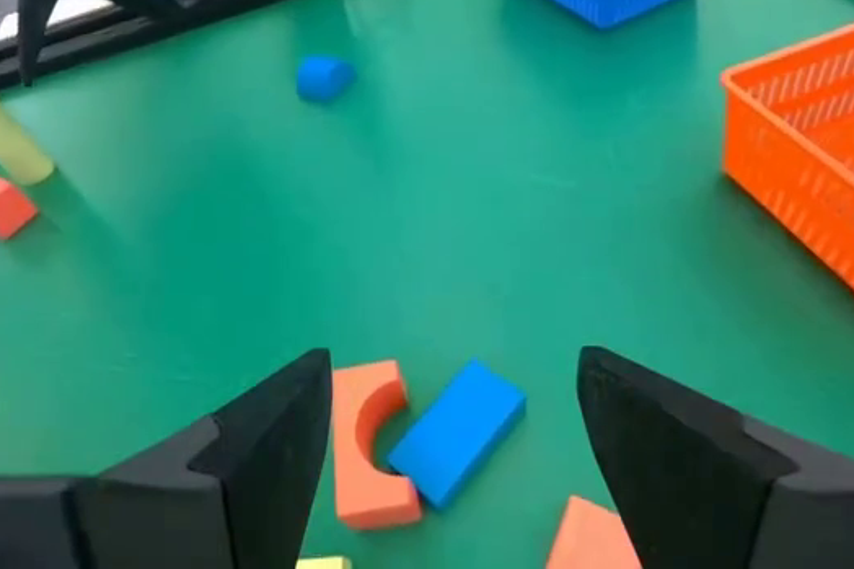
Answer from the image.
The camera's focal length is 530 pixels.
- Report fingertip-to-blue bar located at (460, 431) range.
- 11.9 cm.
- How far off is the pink arch block located at (367, 442) from the fingertips in each gripper direction?
- Left 2.6 cm, then down 8.8 cm, then forward 8.9 cm.
